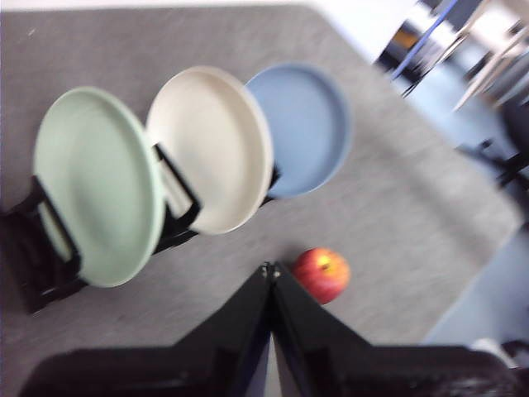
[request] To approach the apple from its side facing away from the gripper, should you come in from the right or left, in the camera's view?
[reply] Right
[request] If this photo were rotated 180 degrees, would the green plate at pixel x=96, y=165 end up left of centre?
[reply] No
